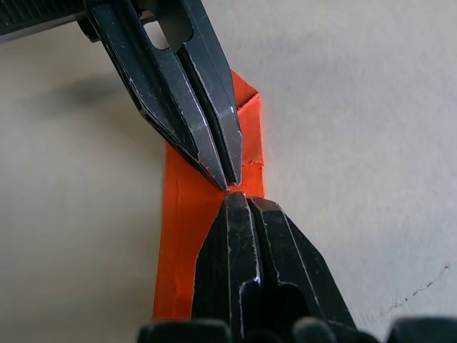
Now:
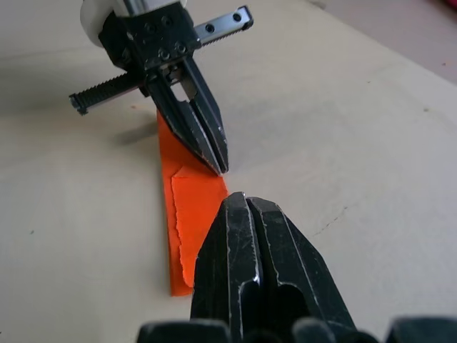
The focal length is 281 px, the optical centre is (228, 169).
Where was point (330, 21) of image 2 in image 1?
out of view
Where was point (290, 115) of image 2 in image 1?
[383, 76]
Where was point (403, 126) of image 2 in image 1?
out of view
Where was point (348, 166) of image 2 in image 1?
out of view
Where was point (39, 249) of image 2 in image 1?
out of view
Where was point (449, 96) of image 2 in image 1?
out of view
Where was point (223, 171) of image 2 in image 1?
moved
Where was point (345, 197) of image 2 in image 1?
[454, 245]
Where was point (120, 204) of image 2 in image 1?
[83, 192]
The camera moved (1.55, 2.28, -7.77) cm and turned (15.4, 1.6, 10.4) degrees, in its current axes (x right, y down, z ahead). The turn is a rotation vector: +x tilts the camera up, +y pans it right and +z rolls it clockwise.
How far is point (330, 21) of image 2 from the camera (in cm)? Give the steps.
Same point in image 1: out of view, so can't triangulate
Depth by eye ≈ 32.6 cm
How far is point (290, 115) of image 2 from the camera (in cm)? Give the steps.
Same point in image 1: (383, 76)
Lens distortion: small
Corrected for the turn = (383, 76) rotated by (-15.4, -1.6, -10.4) degrees = (353, 132)
Parallax in x = 353 − 290 = 63 px
Pixels from centre = 353 − 228 = 125 px
Depth = (focal length × move right − pixels from centre × move ahead) ÷ parallax = (281 × 1.55 − 125 × (-7.77)) ÷ 63 = (435.55 − (-971.25)) ÷ 63 = 1406.8 ÷ 63 = 22.3 cm
